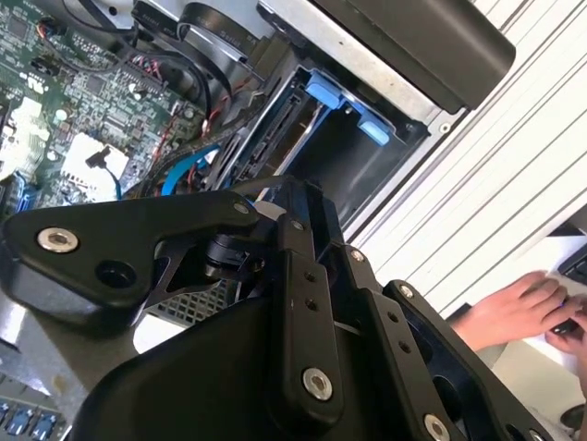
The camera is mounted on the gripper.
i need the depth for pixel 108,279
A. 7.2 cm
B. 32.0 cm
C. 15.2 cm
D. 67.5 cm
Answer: A. 7.2 cm
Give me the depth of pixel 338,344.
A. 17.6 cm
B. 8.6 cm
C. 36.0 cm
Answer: B. 8.6 cm
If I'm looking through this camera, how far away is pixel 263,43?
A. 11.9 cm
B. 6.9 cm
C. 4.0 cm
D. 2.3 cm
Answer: A. 11.9 cm
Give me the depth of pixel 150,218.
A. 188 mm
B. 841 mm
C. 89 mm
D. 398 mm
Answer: C. 89 mm
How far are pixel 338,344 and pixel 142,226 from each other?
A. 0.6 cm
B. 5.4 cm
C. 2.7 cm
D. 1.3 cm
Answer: B. 5.4 cm
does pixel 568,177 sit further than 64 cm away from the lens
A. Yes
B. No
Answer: B. No
